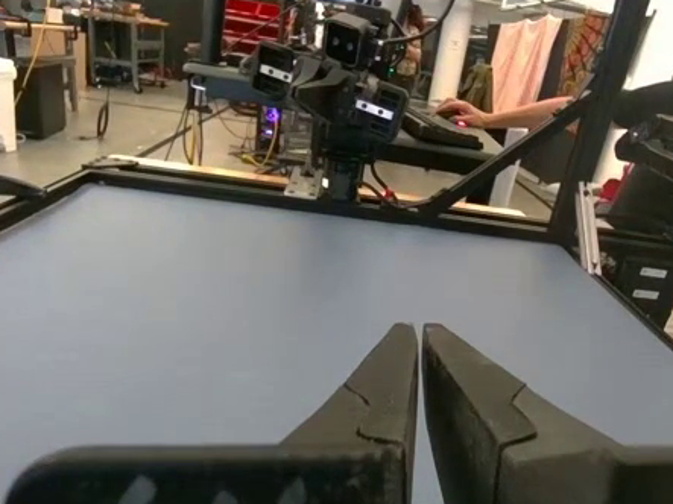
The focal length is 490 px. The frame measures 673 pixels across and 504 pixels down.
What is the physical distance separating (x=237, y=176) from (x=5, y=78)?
140.26 inches

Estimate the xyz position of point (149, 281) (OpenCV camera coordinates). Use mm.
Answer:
(-187, 30, 511)

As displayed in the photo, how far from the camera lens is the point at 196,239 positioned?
0.621 meters

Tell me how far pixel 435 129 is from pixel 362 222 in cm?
51.2

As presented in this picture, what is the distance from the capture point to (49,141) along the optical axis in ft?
13.007

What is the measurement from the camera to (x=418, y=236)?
72.2 centimetres

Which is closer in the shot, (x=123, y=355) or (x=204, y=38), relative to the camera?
(x=123, y=355)

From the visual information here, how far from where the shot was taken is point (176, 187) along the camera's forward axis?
0.754m

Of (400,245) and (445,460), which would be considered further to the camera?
(400,245)

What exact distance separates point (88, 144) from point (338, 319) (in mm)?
4139

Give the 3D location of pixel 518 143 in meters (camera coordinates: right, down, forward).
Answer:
(0.283, -0.168, 0.743)

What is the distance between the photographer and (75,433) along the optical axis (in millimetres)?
333

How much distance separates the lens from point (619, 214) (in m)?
0.880

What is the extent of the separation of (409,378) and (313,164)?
747 millimetres

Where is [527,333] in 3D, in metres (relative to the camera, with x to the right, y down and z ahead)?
(0.202, 0.085, 0.501)

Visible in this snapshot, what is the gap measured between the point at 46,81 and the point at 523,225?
14.297 feet

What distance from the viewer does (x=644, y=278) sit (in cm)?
79.0

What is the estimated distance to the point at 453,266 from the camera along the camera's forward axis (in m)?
0.638

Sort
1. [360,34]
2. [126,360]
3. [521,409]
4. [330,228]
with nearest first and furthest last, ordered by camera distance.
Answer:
[521,409] < [126,360] < [360,34] < [330,228]

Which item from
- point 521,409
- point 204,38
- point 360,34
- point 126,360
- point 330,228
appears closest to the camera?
point 521,409

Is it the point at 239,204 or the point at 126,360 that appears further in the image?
the point at 239,204

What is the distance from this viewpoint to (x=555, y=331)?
1.682 feet

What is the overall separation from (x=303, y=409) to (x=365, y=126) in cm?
33.1
